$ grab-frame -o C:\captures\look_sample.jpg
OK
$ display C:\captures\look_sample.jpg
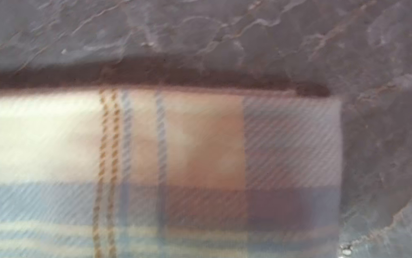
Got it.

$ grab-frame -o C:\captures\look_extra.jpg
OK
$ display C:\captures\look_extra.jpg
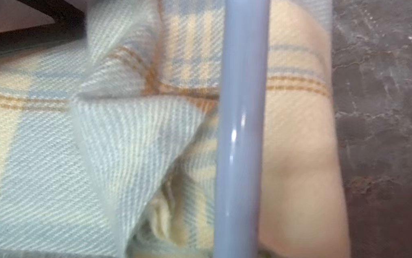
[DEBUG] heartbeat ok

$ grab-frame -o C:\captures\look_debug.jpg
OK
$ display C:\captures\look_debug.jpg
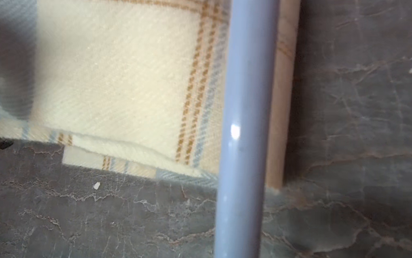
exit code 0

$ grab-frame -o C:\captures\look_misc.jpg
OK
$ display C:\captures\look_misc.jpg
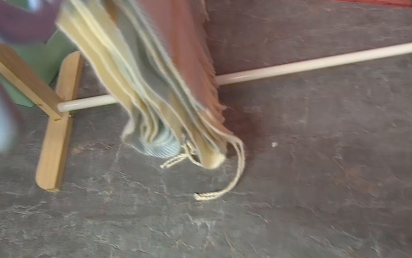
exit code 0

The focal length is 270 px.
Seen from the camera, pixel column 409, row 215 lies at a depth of 0.284 m.
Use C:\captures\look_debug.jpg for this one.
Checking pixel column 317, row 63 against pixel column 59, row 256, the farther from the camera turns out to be pixel column 59, row 256.
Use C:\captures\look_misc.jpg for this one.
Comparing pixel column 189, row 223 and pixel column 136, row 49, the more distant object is pixel column 189, row 223.
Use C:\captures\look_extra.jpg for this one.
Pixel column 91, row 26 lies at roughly 0.141 m from the camera.
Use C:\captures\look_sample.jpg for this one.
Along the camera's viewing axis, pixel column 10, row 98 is 0.142 m out.
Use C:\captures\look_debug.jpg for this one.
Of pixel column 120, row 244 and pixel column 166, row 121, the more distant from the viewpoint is pixel column 120, row 244.
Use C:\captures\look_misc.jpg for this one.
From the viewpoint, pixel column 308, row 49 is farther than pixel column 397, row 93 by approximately 0.061 m.
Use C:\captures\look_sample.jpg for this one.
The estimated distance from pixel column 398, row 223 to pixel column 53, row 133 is 0.175 m.
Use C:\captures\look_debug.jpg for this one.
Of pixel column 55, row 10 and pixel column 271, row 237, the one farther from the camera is pixel column 271, row 237.
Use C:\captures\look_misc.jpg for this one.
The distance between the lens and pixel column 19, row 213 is 0.366 m.
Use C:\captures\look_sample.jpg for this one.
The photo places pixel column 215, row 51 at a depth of 0.142 m.
